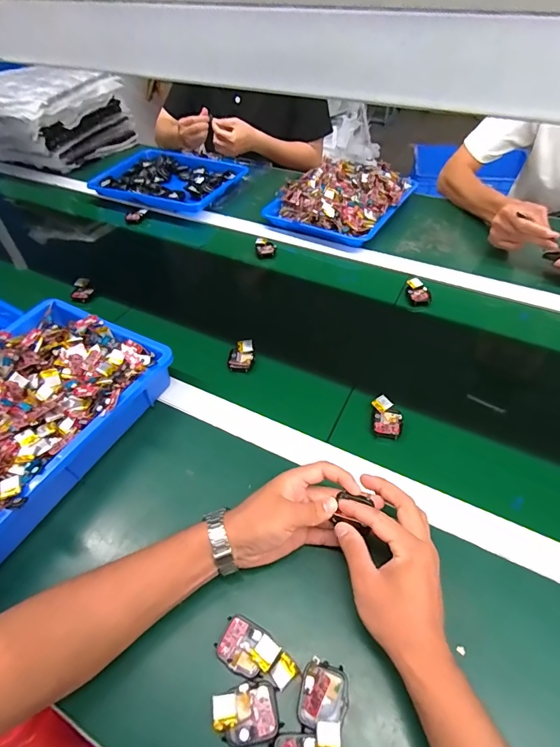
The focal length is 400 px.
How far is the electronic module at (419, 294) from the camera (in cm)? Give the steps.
Opposite edges: (416, 277), (416, 307)
Real span ~ 5.1 cm
Apparent span = 307 - 277 = 30 px
Distance = focal length * real span / apparent span = 400 * 5.1 / 30 = 68.0 cm
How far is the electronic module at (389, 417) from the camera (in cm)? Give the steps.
Opposite edges: (383, 394), (383, 437)
Real span ~ 5.5 cm
Apparent span = 437 - 394 = 43 px
Distance = focal length * real span / apparent span = 400 * 5.5 / 43 = 51.2 cm
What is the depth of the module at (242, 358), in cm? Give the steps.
Opposite edges: (243, 340), (243, 372)
Real span ~ 4.9 cm
Apparent span = 372 - 340 = 32 px
Distance = focal length * real span / apparent span = 400 * 4.9 / 32 = 61.3 cm
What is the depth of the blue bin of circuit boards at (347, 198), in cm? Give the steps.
Opposite edges: (268, 204), (404, 203)
Real span ~ 29.5 cm
Apparent span = sqrt((404 - 268)**2 + (204 - 203)**2) = 136 px
Distance = focal length * real span / apparent span = 400 * 29.5 / 136 = 86.8 cm
